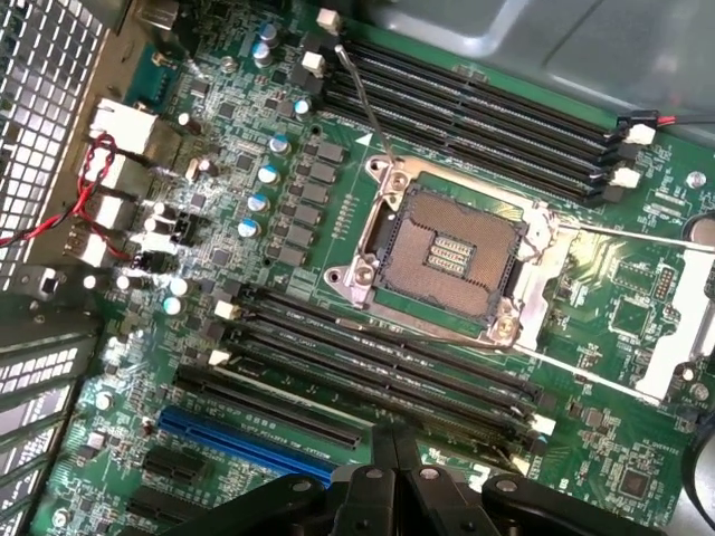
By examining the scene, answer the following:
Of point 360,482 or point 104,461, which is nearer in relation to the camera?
point 360,482

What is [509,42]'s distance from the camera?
191mm

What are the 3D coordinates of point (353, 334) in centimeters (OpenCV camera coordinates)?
(-0.1, 2.9, 20.6)

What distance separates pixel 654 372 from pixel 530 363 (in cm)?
5.5

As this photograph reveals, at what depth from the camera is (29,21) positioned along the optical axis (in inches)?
5.50

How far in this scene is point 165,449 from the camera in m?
0.207

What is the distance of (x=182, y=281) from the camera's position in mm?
201

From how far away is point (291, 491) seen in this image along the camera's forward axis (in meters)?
0.094

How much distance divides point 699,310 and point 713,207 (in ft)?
0.273

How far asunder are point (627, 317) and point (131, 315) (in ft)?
0.779

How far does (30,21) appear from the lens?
140 millimetres

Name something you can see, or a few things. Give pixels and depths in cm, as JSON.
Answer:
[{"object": "motherboard", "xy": [626, 367], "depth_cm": 20.8}, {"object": "CPU socket", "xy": [451, 259], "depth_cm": 20.9}]

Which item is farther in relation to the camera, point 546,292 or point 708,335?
point 546,292

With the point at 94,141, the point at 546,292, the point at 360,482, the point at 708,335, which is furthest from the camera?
the point at 546,292

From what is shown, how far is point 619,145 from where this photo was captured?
0.193 meters

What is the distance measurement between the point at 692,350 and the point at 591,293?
5.7 centimetres

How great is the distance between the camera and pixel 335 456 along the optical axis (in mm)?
208

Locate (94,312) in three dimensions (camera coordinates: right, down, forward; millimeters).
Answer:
(-125, 19, 208)
